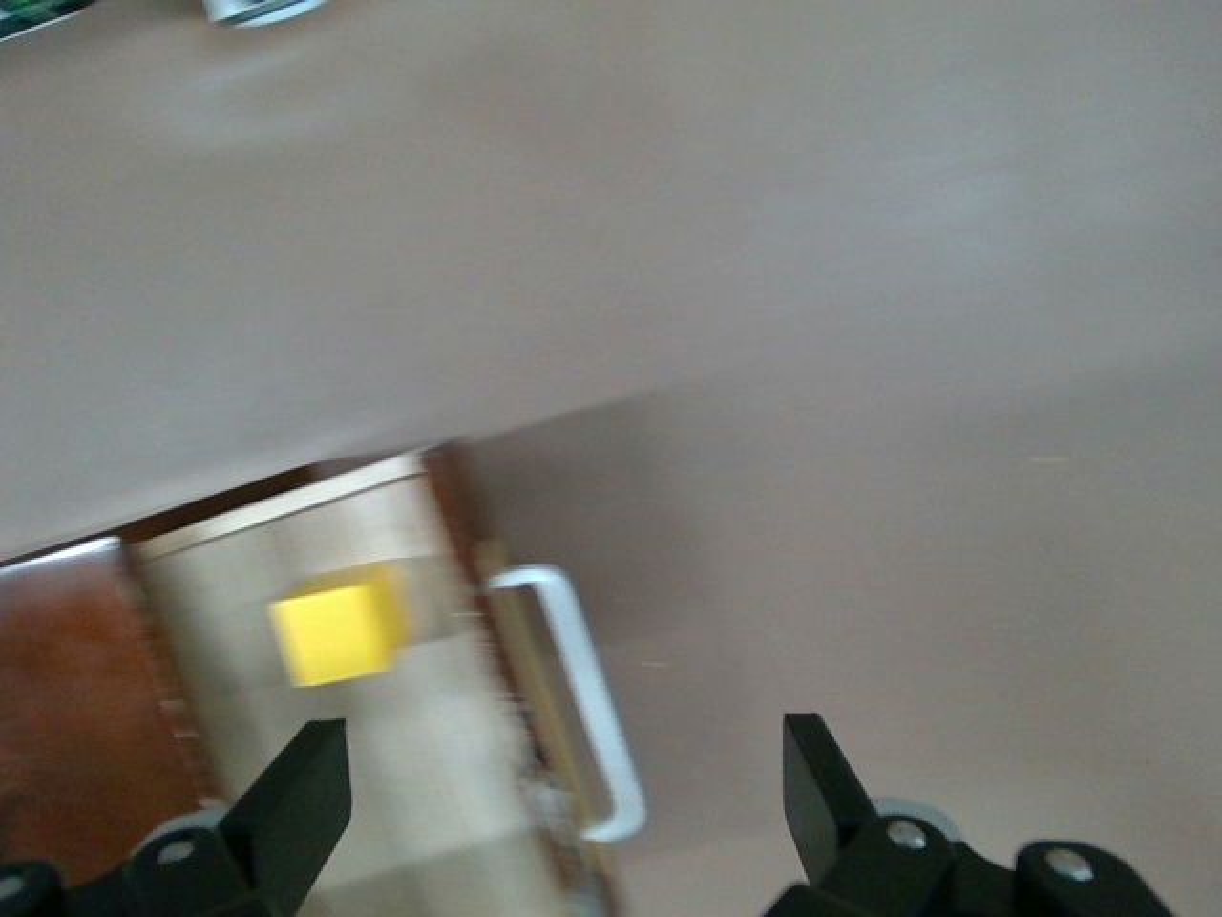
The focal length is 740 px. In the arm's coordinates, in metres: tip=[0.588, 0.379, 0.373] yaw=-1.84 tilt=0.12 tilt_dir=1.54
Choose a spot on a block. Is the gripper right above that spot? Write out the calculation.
Block: pixel (335, 633)
Going straight down, the gripper lands at: (653, 470)
Gap right in the picture ≈ -0.163 m
Gap up in the picture ≈ -0.063 m
Picture right, in the arm's axes = (cos(yaw), sin(yaw)) = (cos(-1.84), sin(-1.84)) = (-0.266, -0.964)
Picture up, in the arm's axes = (-sin(yaw), cos(yaw)) = (0.964, -0.266)
Move = gap right × picture right + gap up × picture up = -0.163 × (-0.266, -0.964) + (-0.063) × (0.964, -0.266) = (-0.017, 0.174) m
New position = tip + move = (0.588, 0.379) + (-0.017, 0.174) = (0.571, 0.553) m
Length of the move = √((-0.017)² + 0.174²) = 0.175 m
Lined up (within 0.02 m)? 0.175 ≥ 0.02, so no
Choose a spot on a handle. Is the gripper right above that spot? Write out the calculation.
Handle: pixel (590, 698)
Going straight down, the gripper lands at: (653, 470)
Gap right in the picture ≈ -0.030 m
Gap up in the picture ≈ -0.112 m
Picture right, in the arm's axes = (cos(yaw), sin(yaw)) = (cos(-1.84), sin(-1.84)) = (-0.266, -0.964)
Picture up, in the arm's axes = (-sin(yaw), cos(yaw)) = (0.964, -0.266)
Move = gap right × picture right + gap up × picture up = -0.030 × (-0.266, -0.964) + (-0.112) × (0.964, -0.266) = (-0.100, 0.059) m
New position = tip + move = (0.588, 0.379) + (-0.100, 0.059) = (0.488, 0.438) m
Length of the move = √((-0.100)² + 0.059²) = 0.116 m
Lined up (within 0.02 m)? 0.116 ≥ 0.02, so no
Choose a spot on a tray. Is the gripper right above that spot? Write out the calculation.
Tray: pixel (409, 784)
Going straight down, the gripper lands at: (653, 470)
Gap right in the picture ≈ -0.142 m
Gap up in the picture ≈ -0.171 m
Picture right, in the arm's axes = (cos(yaw), sin(yaw)) = (cos(-1.84), sin(-1.84)) = (-0.266, -0.964)
Picture up, in the arm's axes = (-sin(yaw), cos(yaw)) = (0.964, -0.266)
Move = gap right × picture right + gap up × picture up = -0.142 × (-0.266, -0.964) + (-0.171) × (0.964, -0.266) = (-0.127, 0.182) m
New position = tip + move = (0.588, 0.379) + (-0.127, 0.182) = (0.461, 0.561) m
Length of the move = √((-0.127)² + 0.182²) = 0.222 m
Lined up (within 0.02 m)? 0.222 ≥ 0.02, so no
